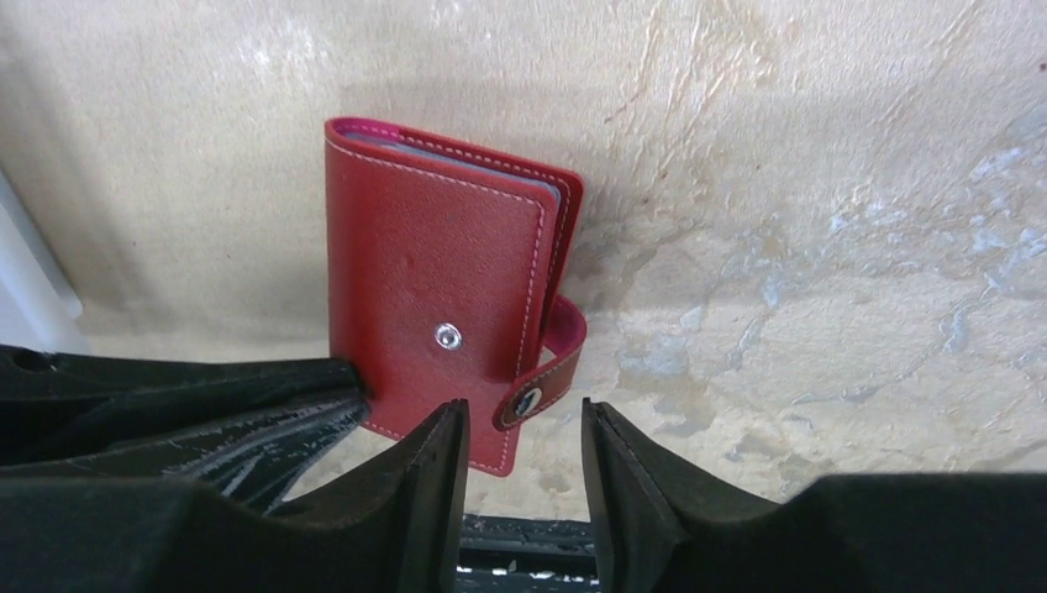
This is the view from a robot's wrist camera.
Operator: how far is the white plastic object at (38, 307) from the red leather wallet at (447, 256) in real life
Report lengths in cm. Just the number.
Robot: 15.6
